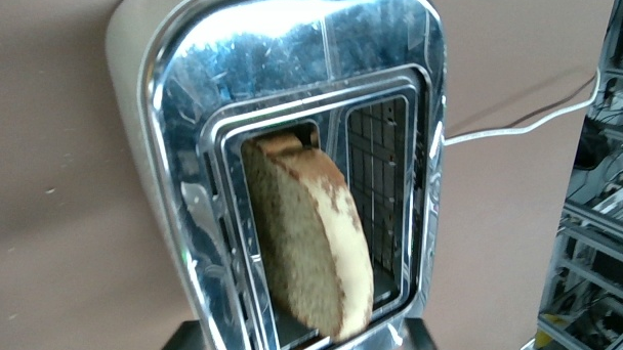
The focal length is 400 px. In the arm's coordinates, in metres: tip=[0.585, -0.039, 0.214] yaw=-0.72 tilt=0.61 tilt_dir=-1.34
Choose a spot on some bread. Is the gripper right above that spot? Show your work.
Bread: at (307, 243)
Spot straight below the gripper: (267, 278)
Offset right in the image: about 0.014 m
Offset up in the image: about 0.027 m
Image right, in the arm's axes = (cos(yaw), sin(yaw)) = (cos(-0.72), sin(-0.72)) = (0.752, -0.659)
Image up, in the arm's axes = (-sin(yaw), cos(yaw)) = (0.659, 0.752)
Move = offset right * image right + offset up * image up = 0.014 * (0.752, -0.659) + 0.027 * (0.659, 0.752) = (0.028, 0.011) m
Target = tip + move = (0.585, -0.039) + (0.028, 0.011) = (0.613, -0.028) m
Distance to move = sqrt(0.028^2 + 0.011^2) = 0.030 m
Lined up (within 0.02 m)? 0.030 >= 0.02, so no
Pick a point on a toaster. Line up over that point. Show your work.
Toaster: at (277, 55)
Spot straight below the gripper: (267, 278)
Offset right in the image: about 0.012 m
Offset up in the image: about 0.105 m
Image right, in the arm's axes = (cos(yaw), sin(yaw)) = (cos(-0.72), sin(-0.72)) = (0.752, -0.659)
Image up, in the arm's axes = (-sin(yaw), cos(yaw)) = (0.659, 0.752)
Move = offset right * image right + offset up * image up = 0.012 * (0.752, -0.659) + 0.105 * (0.659, 0.752) = (0.078, 0.071) m
Target = tip + move = (0.585, -0.039) + (0.078, 0.071) = (0.663, 0.032) m
Distance to move = sqrt(0.078^2 + 0.071^2) = 0.105 m
Already lined up (within 0.02 m)? 0.105 >= 0.02, so no
